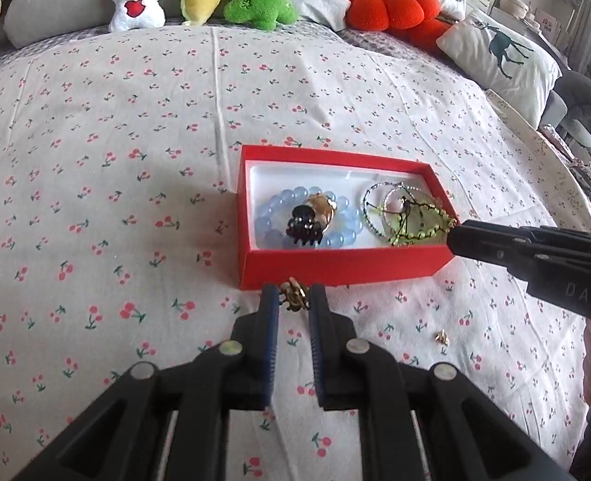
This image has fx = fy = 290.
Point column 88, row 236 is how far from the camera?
0.180 metres from the camera.
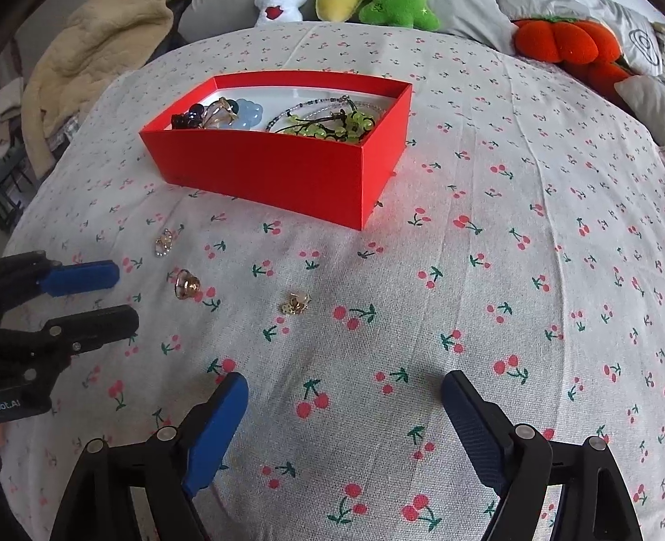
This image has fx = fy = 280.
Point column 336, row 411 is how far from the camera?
0.103 metres from the camera.
